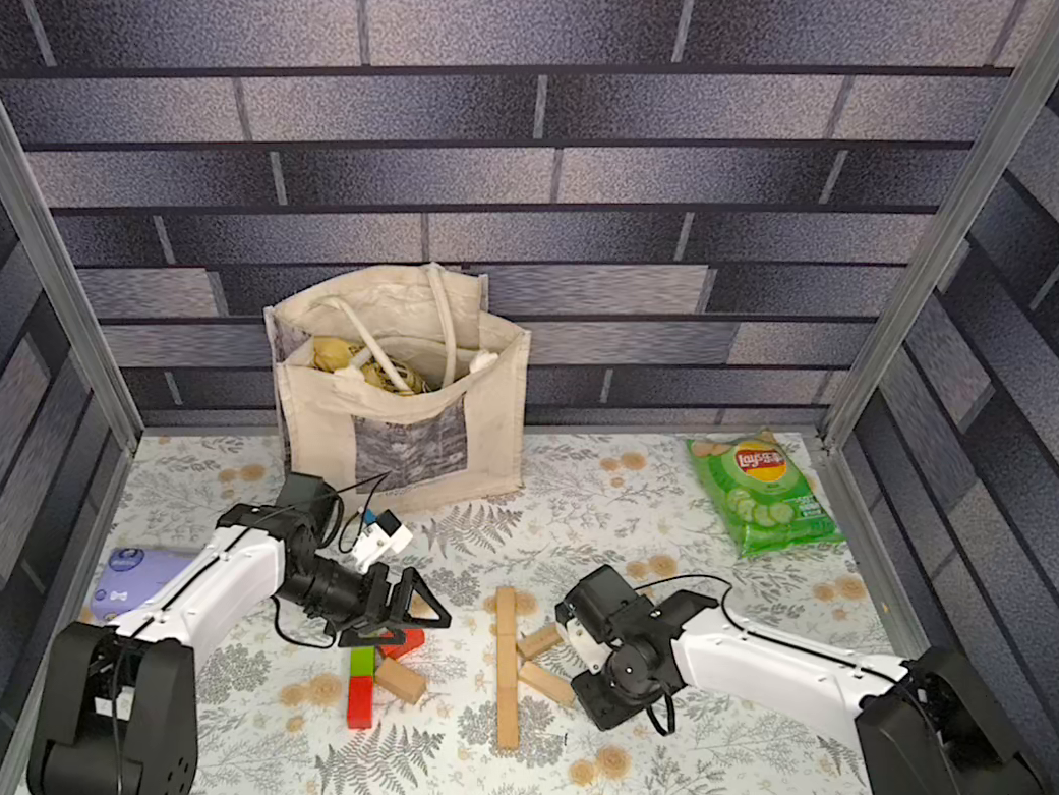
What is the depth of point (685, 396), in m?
1.239
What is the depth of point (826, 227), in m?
1.004
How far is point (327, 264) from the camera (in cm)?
104.0
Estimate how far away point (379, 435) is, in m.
0.940
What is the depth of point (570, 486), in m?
1.166
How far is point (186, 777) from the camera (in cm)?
51.6
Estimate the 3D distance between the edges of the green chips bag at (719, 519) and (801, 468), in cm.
15.1
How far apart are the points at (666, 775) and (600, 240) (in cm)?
70.1
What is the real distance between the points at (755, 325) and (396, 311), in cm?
54.7
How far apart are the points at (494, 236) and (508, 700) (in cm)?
62.0
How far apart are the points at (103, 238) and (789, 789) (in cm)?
112.3
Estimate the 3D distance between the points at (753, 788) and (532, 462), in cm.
56.2
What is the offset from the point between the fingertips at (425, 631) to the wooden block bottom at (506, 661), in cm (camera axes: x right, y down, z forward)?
10.2, 6.0, 12.0
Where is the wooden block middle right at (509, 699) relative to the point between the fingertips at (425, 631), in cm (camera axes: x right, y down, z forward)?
10.3, 10.1, 8.4
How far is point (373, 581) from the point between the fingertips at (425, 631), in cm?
10.8
